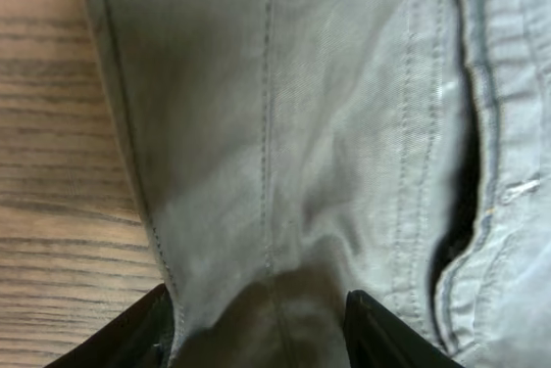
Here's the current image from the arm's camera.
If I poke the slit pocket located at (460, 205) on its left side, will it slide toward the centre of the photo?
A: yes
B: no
B: no

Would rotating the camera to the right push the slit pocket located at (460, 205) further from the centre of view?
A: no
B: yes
A: no

